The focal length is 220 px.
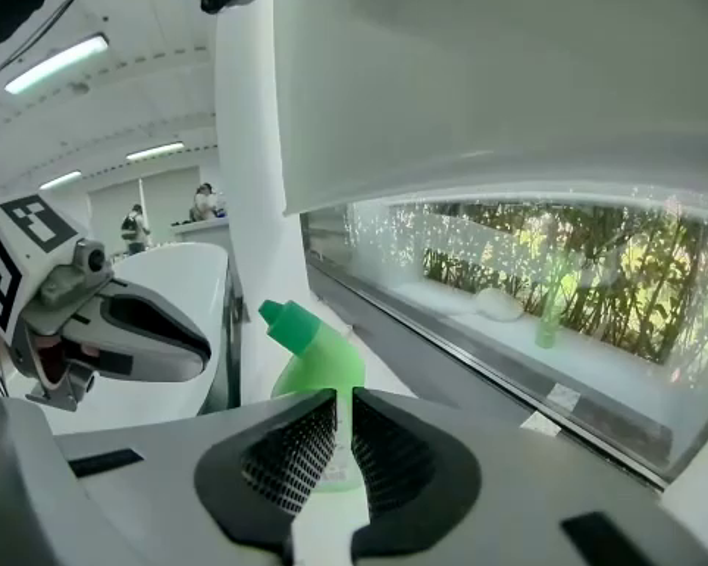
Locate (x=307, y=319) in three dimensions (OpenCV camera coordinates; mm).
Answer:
(-30, 25, 144)

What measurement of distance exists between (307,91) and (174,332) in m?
0.39

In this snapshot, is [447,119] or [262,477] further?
[447,119]

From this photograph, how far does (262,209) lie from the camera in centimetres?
58.4

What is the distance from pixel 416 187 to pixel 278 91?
60.8cm

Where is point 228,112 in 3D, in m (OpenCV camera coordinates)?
(-0.336, -0.466, 0.454)

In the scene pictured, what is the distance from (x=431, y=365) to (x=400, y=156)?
32.4cm

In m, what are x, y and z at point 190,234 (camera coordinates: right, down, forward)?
(-1.183, -0.348, 1.341)

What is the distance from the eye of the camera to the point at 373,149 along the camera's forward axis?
0.17 metres

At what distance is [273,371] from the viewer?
1.389 feet

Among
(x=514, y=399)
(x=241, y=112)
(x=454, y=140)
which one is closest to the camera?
(x=454, y=140)

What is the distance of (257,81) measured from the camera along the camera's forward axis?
44.8cm

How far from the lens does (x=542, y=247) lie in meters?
0.33

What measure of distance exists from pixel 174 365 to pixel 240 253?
0.54 m

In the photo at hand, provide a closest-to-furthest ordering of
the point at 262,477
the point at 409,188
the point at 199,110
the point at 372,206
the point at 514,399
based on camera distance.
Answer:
the point at 262,477
the point at 409,188
the point at 514,399
the point at 372,206
the point at 199,110

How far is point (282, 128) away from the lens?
18.97 inches

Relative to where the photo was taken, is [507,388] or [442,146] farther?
[507,388]

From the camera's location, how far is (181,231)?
130.4 centimetres

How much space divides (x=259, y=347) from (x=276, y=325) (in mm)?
445

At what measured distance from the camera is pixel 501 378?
0.30m

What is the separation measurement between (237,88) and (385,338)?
29.51 inches

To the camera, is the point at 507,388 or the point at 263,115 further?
the point at 263,115

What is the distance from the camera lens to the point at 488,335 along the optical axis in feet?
1.31
